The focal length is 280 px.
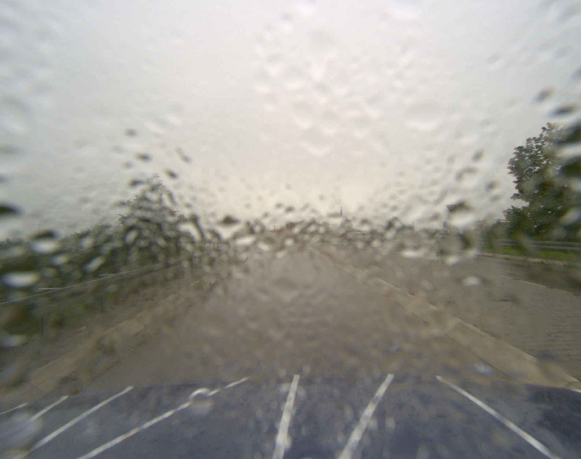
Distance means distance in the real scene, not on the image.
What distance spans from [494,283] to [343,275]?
445cm

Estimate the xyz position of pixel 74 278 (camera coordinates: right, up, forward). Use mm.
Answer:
(-14550, -3311, 19078)

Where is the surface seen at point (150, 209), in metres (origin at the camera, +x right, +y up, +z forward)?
(-11.33, 1.64, 22.91)

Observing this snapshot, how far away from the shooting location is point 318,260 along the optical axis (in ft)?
49.3

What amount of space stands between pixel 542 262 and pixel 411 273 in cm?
734

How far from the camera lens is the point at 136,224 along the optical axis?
2099cm

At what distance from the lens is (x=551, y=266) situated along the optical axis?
1082 centimetres

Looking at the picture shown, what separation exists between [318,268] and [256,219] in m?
63.2

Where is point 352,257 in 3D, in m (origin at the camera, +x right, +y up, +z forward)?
(3.20, -1.46, 14.20)

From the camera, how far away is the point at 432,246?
2300 centimetres

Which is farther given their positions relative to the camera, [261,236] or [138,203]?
[261,236]

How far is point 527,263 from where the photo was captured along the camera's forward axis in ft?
39.7

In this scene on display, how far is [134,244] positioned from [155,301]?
16.7 metres

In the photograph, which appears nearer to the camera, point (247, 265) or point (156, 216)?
point (247, 265)

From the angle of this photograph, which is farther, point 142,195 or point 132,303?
point 142,195

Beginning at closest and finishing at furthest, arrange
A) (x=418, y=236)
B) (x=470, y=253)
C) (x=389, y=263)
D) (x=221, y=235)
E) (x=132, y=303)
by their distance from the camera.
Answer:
(x=132, y=303)
(x=389, y=263)
(x=470, y=253)
(x=418, y=236)
(x=221, y=235)

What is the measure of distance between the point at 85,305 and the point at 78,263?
1746 cm

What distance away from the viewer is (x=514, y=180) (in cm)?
2859

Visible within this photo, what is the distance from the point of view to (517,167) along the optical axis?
2770 cm

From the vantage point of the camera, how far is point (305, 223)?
4255 centimetres

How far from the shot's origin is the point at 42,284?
28.7 meters

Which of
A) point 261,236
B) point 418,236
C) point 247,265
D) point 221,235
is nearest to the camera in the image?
point 247,265

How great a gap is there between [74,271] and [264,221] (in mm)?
55660
